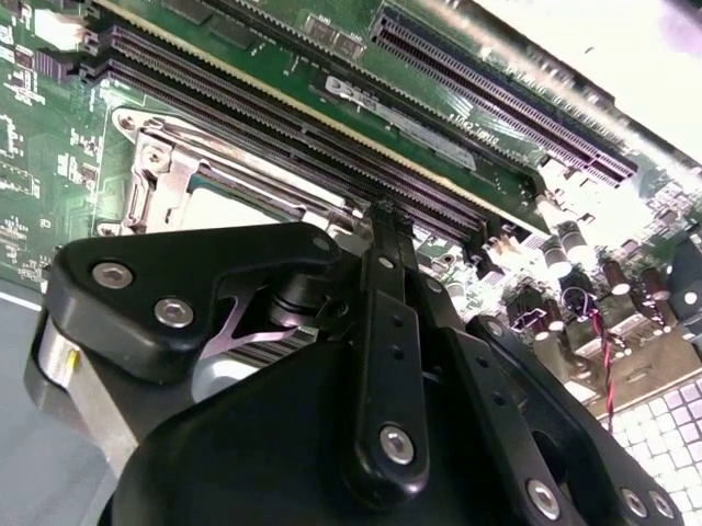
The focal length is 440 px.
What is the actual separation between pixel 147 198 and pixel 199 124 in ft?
0.126

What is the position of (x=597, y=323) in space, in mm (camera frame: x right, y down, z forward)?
(91, 23, 158)

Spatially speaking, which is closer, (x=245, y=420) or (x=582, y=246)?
(x=245, y=420)

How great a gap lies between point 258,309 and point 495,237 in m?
0.083

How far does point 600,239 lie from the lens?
0.160 metres

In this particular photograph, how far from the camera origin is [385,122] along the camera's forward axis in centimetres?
11.5

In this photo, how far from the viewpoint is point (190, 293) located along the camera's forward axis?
7.7cm

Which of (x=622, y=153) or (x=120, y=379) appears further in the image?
(x=622, y=153)

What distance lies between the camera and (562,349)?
0.613 feet

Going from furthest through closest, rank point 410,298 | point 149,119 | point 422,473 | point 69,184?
1. point 69,184
2. point 149,119
3. point 410,298
4. point 422,473

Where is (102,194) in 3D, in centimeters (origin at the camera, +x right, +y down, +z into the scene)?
(-9.5, -2.6, 16.7)

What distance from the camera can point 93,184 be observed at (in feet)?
0.538

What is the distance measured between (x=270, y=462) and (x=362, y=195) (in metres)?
0.107

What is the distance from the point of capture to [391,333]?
8.6cm

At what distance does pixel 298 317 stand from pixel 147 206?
0.087m

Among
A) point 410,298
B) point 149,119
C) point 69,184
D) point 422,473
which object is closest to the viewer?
point 422,473

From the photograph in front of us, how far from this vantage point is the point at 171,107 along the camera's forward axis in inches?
5.50

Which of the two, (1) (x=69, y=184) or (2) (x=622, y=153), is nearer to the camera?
(2) (x=622, y=153)

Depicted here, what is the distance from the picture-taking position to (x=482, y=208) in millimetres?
153

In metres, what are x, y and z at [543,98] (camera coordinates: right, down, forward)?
(0.057, -0.048, 0.126)

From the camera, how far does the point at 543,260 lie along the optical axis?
17.0 centimetres

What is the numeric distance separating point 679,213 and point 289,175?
0.447 ft

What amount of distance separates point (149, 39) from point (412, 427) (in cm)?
12.4
